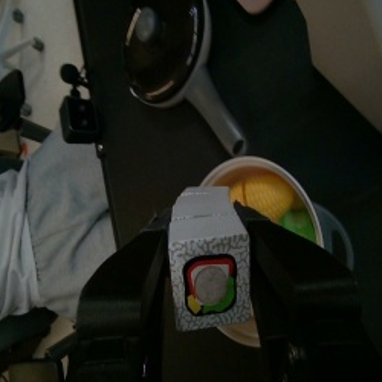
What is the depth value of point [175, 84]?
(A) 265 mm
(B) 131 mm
A
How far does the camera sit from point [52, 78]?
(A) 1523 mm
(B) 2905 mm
A
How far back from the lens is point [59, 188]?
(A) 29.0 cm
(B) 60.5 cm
B
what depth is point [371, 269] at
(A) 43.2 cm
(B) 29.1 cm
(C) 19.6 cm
C
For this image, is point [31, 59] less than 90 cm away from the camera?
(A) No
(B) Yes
A
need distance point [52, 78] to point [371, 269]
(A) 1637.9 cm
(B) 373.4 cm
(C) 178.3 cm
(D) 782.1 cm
C
